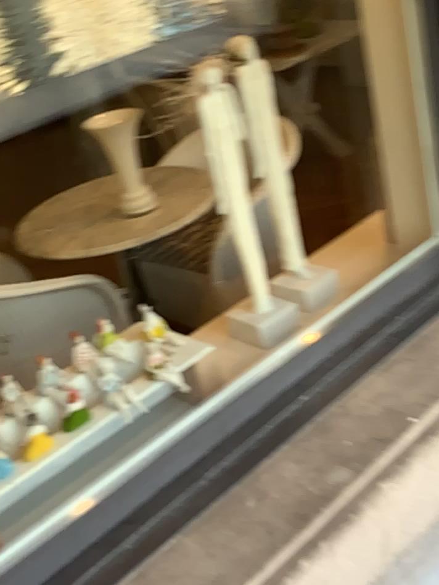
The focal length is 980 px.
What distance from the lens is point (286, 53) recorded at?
436 cm

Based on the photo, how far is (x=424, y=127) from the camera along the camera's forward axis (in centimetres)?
180

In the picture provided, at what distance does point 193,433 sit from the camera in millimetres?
1472

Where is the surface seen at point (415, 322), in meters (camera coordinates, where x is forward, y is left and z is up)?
(1.70, -0.34, -0.05)

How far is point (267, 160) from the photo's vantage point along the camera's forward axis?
6.01ft

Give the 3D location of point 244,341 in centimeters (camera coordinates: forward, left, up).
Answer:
(187, -5, -9)

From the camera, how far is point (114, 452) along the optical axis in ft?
5.40

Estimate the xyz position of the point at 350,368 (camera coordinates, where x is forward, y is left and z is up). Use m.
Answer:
(1.61, -0.22, -0.12)

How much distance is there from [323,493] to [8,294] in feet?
4.95

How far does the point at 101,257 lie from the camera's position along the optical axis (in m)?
2.95

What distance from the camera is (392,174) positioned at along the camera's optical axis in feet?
6.45

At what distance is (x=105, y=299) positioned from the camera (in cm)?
289

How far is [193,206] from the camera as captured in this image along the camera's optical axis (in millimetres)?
3051
